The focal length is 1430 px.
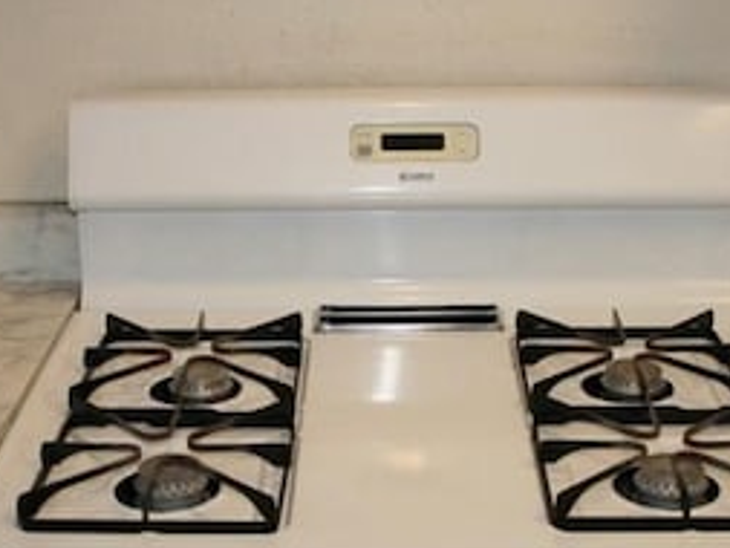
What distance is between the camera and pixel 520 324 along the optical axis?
164 centimetres

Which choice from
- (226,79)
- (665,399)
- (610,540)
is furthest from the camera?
(226,79)

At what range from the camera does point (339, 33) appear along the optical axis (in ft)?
5.83

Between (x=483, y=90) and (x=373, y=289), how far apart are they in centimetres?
27

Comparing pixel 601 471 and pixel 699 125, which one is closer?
pixel 601 471

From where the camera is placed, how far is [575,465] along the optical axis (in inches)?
54.4

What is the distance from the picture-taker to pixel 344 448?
141cm

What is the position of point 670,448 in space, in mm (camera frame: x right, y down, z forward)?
(301, 172, 1419)

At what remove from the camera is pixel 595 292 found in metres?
1.73

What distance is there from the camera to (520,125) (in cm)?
167

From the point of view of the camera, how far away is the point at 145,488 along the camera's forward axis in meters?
1.30

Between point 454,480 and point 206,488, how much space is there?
23cm

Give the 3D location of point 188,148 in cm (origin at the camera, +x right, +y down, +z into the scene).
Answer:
(-21, -15, 167)

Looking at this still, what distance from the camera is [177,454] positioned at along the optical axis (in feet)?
4.54

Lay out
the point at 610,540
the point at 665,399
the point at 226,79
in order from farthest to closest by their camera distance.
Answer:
1. the point at 226,79
2. the point at 665,399
3. the point at 610,540

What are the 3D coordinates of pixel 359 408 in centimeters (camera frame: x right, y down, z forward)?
(-1, 14, 149)

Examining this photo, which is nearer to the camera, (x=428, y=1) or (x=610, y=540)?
(x=610, y=540)

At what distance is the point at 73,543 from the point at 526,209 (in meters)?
0.70

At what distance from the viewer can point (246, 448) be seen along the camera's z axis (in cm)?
140

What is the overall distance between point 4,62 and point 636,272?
32.4 inches

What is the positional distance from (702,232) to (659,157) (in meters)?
0.11

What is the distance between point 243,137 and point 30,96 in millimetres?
318

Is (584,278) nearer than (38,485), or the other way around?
(38,485)
